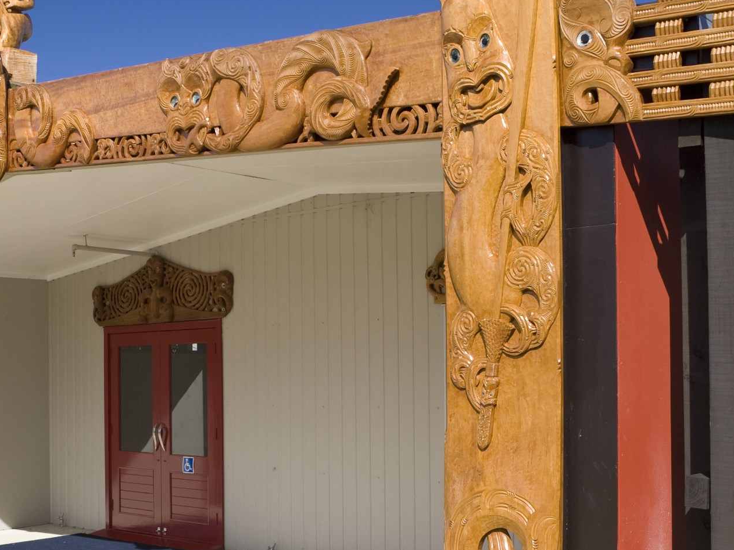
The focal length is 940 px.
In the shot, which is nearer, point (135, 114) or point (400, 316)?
point (135, 114)

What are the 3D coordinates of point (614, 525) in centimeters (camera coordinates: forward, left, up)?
(302, -79, -81)

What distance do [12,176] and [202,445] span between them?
3387 mm

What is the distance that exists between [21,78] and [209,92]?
1720 mm

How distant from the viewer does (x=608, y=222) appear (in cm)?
316

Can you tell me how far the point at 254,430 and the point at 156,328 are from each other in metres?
1.58

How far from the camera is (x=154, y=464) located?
8.54m

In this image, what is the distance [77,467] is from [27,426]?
710 millimetres

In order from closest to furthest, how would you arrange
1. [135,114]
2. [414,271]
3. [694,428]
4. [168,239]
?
1. [694,428]
2. [135,114]
3. [414,271]
4. [168,239]

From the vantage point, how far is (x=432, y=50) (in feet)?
11.9

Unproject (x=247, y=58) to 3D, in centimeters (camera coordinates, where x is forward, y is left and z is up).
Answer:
(427, 54, 96)

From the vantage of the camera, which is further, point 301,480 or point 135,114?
point 301,480

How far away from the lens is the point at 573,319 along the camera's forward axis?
3.16 metres

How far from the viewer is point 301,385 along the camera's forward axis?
7461 mm

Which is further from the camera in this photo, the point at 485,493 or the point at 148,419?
the point at 148,419

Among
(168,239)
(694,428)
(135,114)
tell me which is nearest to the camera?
(694,428)

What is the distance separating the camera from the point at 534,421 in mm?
3131

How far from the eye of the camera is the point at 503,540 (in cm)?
315

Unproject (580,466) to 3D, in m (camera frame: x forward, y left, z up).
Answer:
(3.09, -0.69, -0.63)

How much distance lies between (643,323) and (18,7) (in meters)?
4.37

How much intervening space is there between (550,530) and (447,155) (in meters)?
1.35

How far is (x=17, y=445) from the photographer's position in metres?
9.48

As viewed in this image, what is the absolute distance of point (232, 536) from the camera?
25.8 ft
